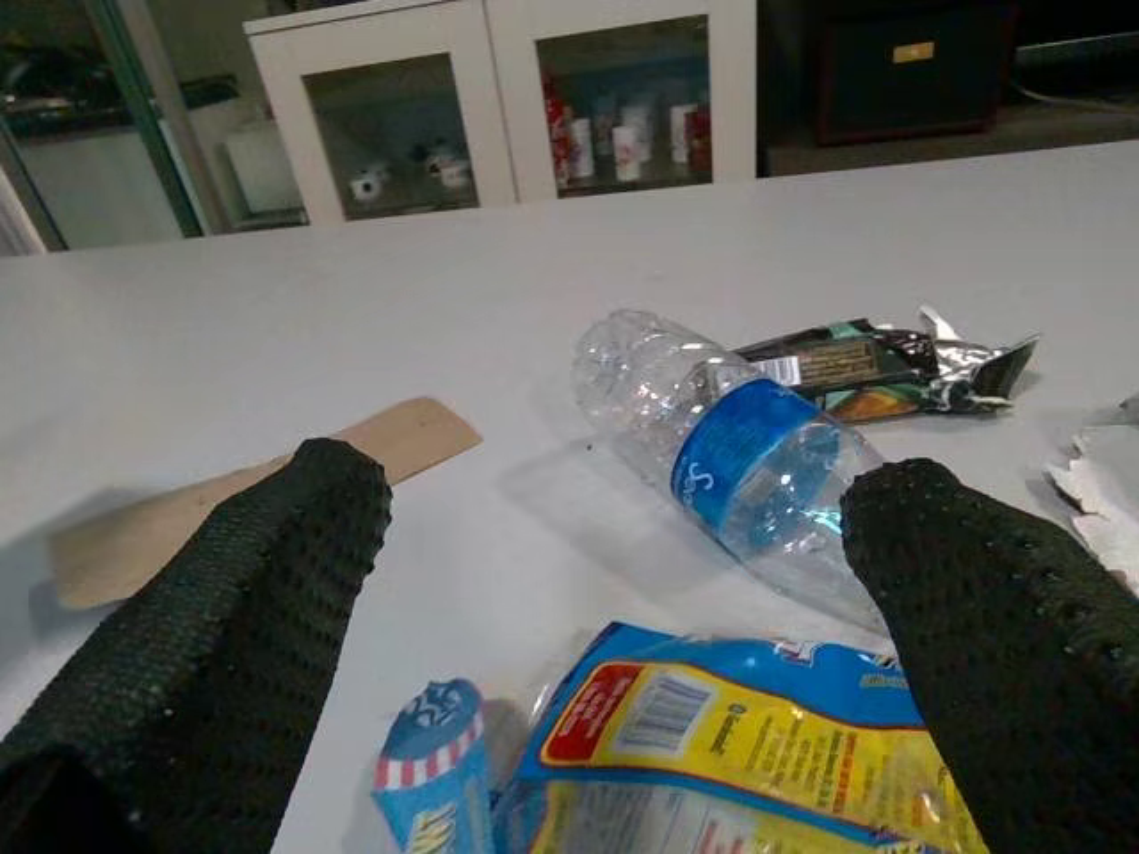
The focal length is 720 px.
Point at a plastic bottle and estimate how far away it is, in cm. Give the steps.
Location: (753, 461)
Opposite edges: (705, 526), (791, 394)
Size in pixels = sqrt((791 - 705)^2 + (526 - 394)^2) = 158 px
Physical size: about 4.7 cm
Depth = focal length * physical size / size in pixels = 720 * 4.7 / 158 = 21.4 cm
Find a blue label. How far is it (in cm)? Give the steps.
Location: (760, 413)
Opposite edges: (684, 504), (782, 389)
Size in pixels = sqrt((782 - 684)^2 + (504 - 389)^2) = 151 px
Physical size: about 4.5 cm
Depth = focal length * physical size / size in pixels = 720 * 4.5 / 151 = 21.5 cm
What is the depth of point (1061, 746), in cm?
6.2
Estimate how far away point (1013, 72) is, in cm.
97.8
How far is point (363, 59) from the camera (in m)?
0.980
